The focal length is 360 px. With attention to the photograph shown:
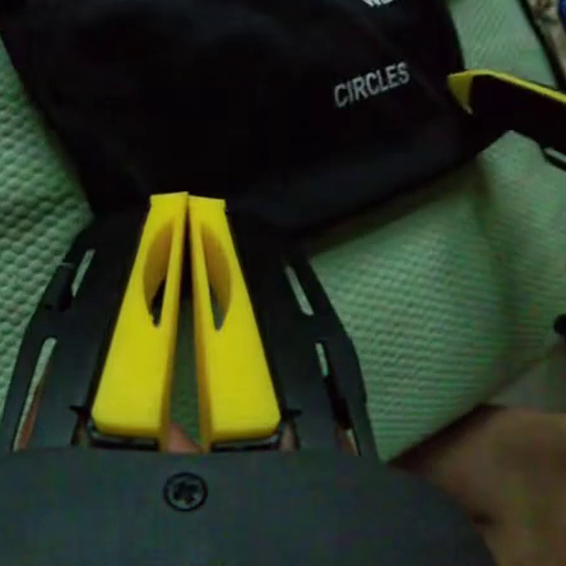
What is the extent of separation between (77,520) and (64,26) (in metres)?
0.166

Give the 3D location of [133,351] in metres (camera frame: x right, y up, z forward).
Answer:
(-0.032, -0.016, 0.072)

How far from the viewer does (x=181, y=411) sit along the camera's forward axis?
0.519 ft

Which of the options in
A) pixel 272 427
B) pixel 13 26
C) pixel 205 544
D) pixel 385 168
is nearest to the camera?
pixel 205 544

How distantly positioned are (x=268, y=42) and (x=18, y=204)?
0.130 m

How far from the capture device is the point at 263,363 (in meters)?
0.079

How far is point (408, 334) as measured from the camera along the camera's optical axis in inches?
7.72

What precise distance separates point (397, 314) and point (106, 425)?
0.529 feet

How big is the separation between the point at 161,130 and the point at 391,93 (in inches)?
4.66

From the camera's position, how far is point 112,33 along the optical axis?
110 millimetres

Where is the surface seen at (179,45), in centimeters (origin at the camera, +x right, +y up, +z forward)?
(-3.9, 9.7, 12.0)

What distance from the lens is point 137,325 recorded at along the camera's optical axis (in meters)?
0.077

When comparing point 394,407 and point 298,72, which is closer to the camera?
point 298,72

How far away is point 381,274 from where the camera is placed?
18.7cm

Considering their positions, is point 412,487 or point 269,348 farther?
point 269,348

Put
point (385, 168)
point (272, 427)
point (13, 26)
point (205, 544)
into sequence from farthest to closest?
point (385, 168)
point (13, 26)
point (272, 427)
point (205, 544)

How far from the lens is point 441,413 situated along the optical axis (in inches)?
8.66

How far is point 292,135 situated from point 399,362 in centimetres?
13.2

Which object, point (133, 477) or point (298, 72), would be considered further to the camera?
point (298, 72)

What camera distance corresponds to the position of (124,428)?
62 millimetres

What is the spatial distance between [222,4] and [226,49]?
2.4cm

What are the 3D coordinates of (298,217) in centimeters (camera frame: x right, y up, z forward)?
(0.8, 3.0, 16.7)

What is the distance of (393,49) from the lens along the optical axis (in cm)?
16.2
